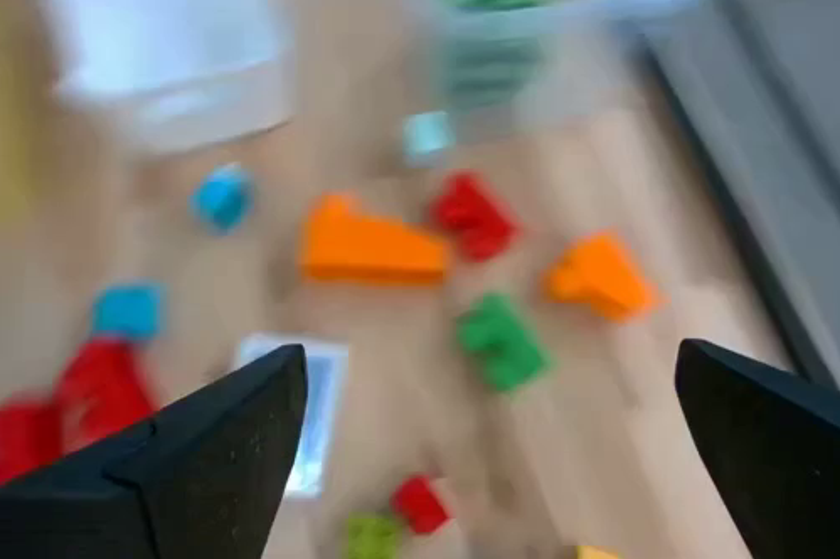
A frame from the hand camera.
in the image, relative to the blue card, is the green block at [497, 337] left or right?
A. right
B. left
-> A. right
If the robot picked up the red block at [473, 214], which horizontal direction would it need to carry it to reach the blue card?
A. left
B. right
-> A. left
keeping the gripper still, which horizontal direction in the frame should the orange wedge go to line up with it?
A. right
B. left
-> A. right
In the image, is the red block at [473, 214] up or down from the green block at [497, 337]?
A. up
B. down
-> A. up
